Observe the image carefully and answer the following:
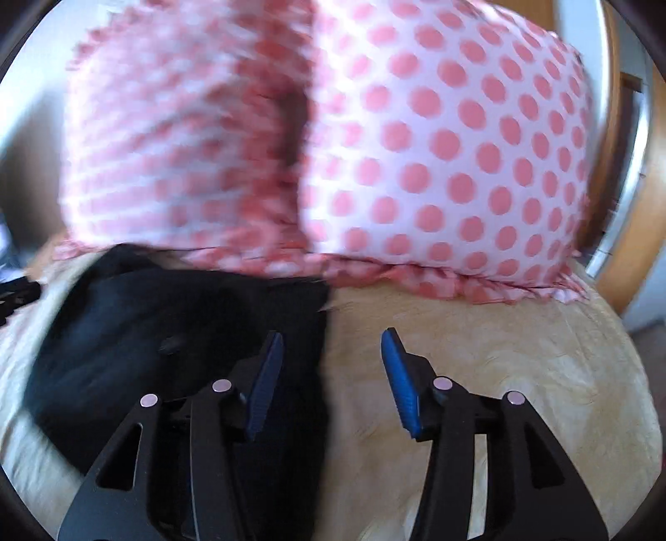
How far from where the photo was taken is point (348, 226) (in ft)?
0.907

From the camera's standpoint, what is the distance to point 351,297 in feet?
0.821

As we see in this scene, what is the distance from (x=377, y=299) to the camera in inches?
9.93

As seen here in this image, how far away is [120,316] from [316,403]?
0.189 metres

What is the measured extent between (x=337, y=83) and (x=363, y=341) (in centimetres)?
26.4

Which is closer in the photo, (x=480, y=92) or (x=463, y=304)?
(x=480, y=92)

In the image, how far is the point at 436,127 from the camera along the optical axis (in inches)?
8.01

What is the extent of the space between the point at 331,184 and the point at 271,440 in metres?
0.249

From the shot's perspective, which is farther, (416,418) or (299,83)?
(299,83)

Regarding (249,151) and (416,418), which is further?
(249,151)

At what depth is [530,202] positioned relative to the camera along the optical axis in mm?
210

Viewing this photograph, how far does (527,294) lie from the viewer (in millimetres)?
257

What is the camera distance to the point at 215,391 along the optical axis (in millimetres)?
71

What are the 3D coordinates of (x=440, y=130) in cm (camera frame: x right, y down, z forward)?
(10.1, -13.2, 20.3)

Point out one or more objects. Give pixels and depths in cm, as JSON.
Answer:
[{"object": "pants", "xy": [167, 333], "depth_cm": 16.8}, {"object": "bedspread", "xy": [479, 354], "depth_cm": 20.3}]

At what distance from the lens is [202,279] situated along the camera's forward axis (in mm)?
213

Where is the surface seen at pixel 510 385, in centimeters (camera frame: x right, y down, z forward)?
(16.0, 10.4, 17.4)
